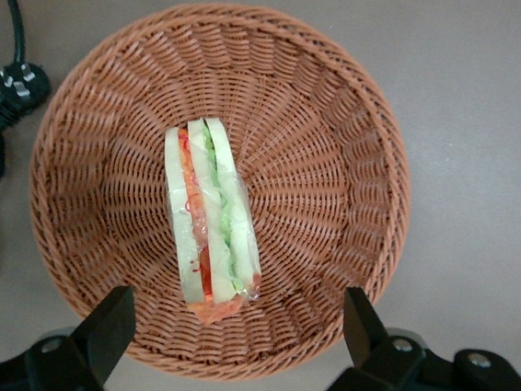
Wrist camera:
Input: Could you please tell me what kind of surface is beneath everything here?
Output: It is a plain, smooth grey surface.
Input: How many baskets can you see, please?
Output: There is one basket.
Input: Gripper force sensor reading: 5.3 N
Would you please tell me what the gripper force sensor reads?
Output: The gripper force sensor reads 5.3 N.
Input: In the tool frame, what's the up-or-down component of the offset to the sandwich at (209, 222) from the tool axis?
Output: Up: 0.013 meters
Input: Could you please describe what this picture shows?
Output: A wrapped sandwich on white bread, with red and green fillings, lies in a round woven wicker basket on a plain grey surface, with black gripper fingers at the bottom edge and a black object with a cable at the upper left.
